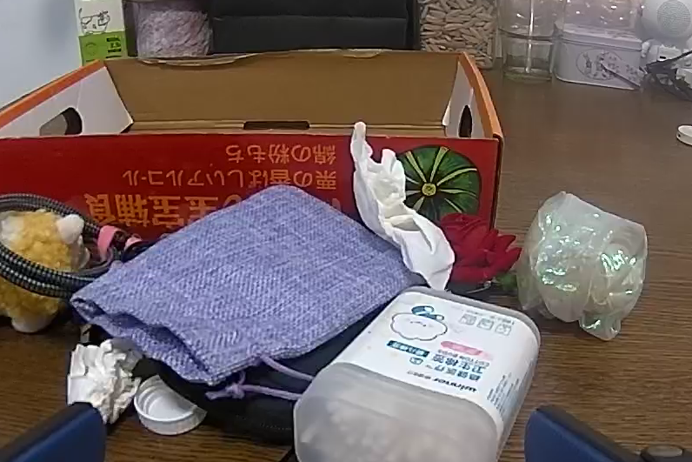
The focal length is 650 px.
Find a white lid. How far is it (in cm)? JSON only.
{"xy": [163, 411], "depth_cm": 24.6}
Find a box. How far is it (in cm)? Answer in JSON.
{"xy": [149, 148], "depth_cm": 34.7}
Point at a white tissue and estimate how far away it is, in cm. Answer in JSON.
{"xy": [100, 379], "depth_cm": 24.2}
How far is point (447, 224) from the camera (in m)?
0.316
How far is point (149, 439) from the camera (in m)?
0.243
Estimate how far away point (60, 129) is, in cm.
47.4
